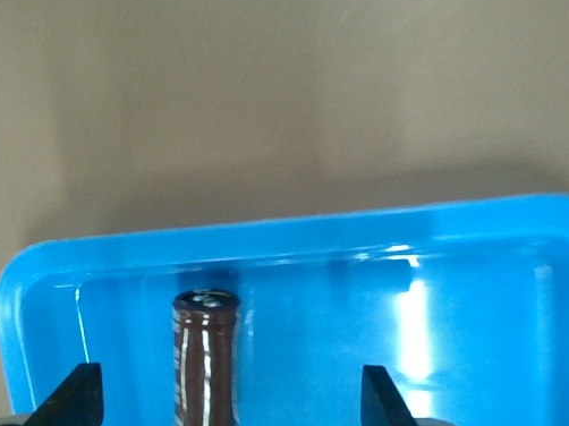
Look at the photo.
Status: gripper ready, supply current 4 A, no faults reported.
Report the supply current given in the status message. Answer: The supply current is 4 A.
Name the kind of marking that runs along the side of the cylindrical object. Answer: Pale lengthwise stripes
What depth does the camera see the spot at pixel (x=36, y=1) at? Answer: 20.0 centimeters
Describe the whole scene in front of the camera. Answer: A shiny blue tray with rounded corners sits on a plain beige-brown surface, with a dark brown cylindrical part standing out inside it. Two dark gripper fingertips poke in from the bottom edge of the view. Bright light reflects off the right side of the tray.
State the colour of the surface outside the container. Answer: The surface outside the container is beige-brown.
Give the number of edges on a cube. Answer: Twelve edges
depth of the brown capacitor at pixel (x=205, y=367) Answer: 18.5 centimeters
